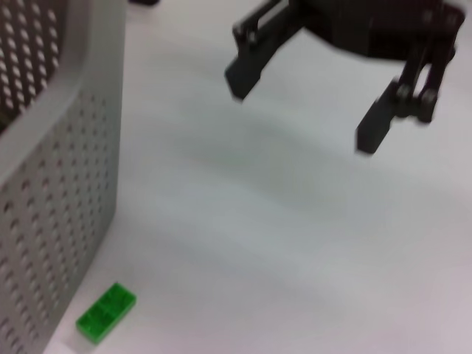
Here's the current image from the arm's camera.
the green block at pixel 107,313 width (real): 18 millimeters
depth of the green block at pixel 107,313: 250 millimeters
